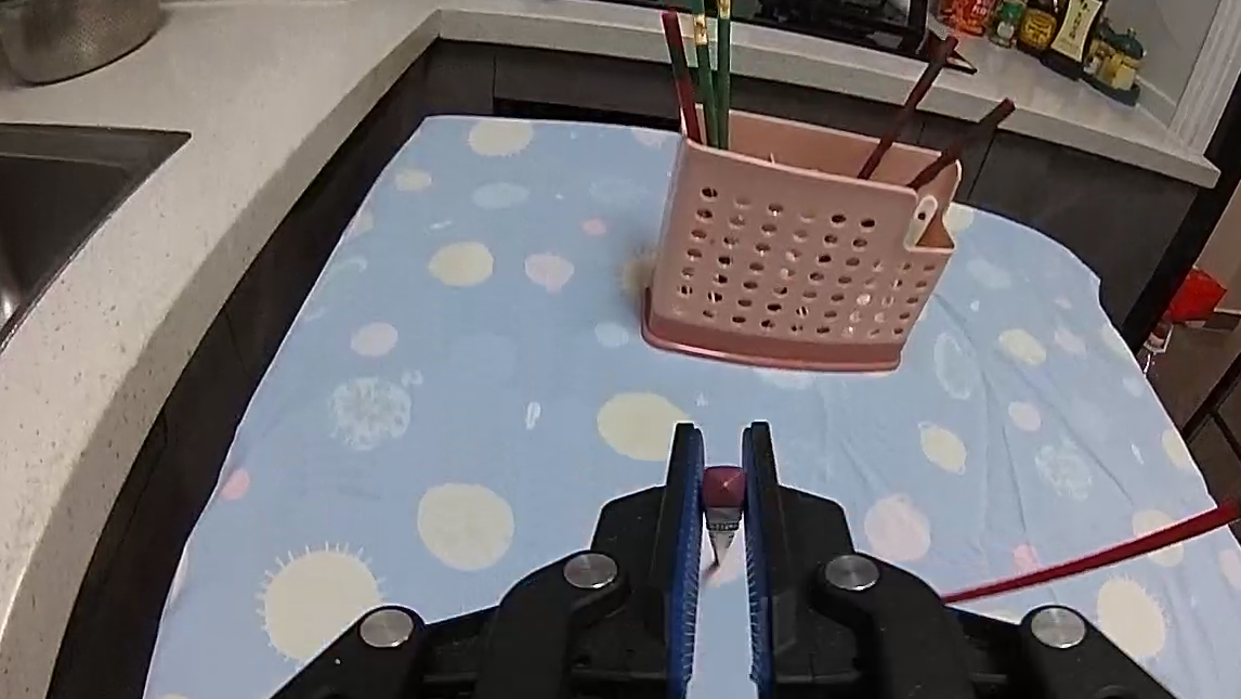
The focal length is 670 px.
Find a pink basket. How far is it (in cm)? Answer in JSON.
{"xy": [783, 261], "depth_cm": 39.2}
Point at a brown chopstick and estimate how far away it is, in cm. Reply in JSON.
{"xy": [915, 94], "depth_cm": 40.4}
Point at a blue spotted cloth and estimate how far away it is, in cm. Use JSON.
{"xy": [464, 388], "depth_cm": 36.1}
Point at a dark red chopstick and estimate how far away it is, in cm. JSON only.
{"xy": [693, 133], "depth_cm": 35.4}
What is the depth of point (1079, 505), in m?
0.38
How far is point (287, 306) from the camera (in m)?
0.45
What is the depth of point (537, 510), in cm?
31.1
